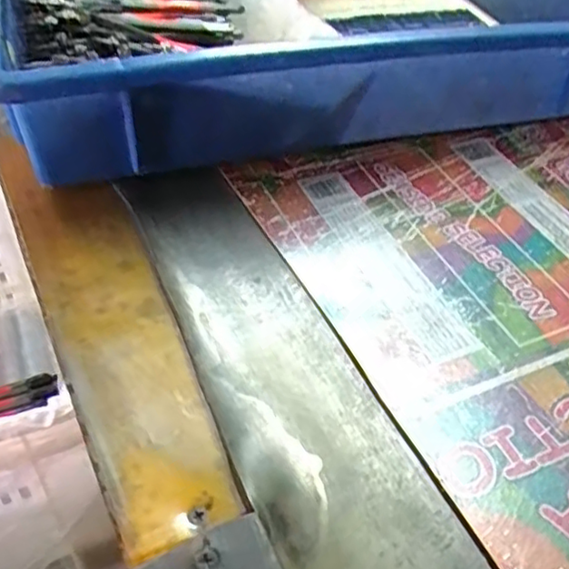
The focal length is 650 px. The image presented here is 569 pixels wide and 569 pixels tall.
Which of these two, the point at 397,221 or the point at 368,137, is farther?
the point at 368,137

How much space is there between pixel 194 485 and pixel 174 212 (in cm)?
17.4

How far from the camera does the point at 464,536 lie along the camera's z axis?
0.243m

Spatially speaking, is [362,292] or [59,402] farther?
[59,402]

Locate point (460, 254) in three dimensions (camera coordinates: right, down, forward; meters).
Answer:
(0.097, -0.017, 0.354)

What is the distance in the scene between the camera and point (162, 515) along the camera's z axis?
0.797 feet

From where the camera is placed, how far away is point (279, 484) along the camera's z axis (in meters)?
0.250

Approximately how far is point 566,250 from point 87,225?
0.866 ft

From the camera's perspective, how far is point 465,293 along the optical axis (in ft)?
1.090

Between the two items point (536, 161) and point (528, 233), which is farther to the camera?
point (536, 161)

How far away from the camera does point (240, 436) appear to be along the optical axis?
10.35 inches

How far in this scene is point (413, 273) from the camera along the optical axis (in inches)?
13.50

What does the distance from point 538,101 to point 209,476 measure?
34.4 cm

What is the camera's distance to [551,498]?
25.2 cm

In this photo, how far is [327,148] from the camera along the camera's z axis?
0.413 m

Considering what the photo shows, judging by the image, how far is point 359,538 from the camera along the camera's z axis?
9.40 inches

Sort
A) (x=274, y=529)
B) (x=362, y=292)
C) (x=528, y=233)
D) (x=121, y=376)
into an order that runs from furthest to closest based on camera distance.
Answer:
1. (x=528, y=233)
2. (x=362, y=292)
3. (x=121, y=376)
4. (x=274, y=529)

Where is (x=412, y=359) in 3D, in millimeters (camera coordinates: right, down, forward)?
(60, 35, 301)

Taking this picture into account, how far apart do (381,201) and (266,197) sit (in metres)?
0.069

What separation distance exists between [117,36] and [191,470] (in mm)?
248

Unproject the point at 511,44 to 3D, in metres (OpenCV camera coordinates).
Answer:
(0.144, -0.153, 0.404)

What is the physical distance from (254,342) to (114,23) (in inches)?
8.14

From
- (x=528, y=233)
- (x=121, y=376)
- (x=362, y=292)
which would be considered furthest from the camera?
(x=528, y=233)
